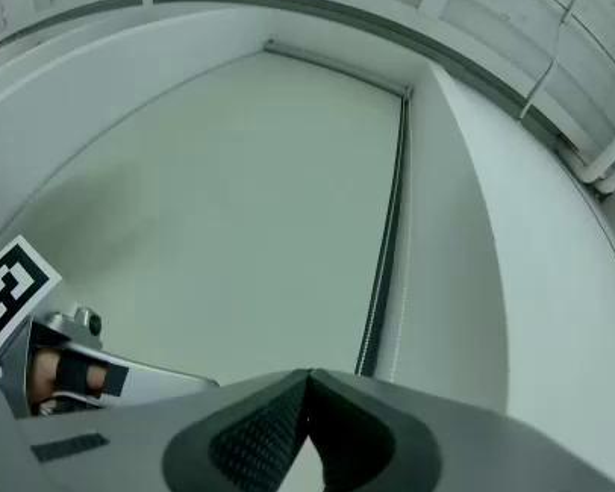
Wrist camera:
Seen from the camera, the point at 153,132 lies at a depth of 0.473 metres.
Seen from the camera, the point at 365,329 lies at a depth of 0.364 metres.
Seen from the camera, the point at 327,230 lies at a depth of 0.445 metres.
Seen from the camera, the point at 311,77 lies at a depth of 0.798 metres.
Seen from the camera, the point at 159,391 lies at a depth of 0.112 metres.
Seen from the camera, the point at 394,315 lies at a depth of 0.361 metres.
